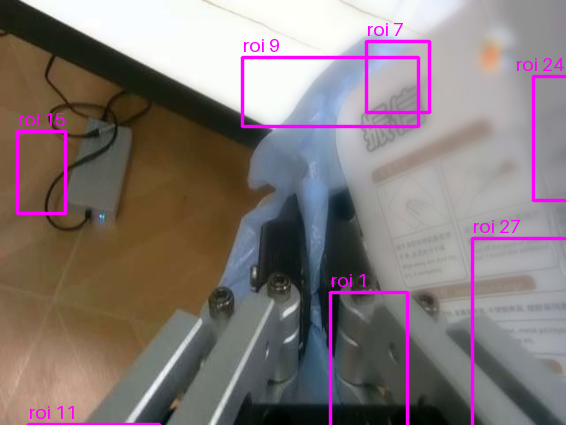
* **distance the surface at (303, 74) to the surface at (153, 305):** 31.1 inches
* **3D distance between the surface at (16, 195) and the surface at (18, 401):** 16.7 inches
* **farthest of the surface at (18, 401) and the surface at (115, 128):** The surface at (115, 128)
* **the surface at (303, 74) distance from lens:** 10.6 inches
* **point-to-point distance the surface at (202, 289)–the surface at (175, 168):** 14.1 inches
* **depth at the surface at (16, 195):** 32.2 inches
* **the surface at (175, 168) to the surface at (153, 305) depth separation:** 7.3 inches
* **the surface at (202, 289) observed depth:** 37.2 inches
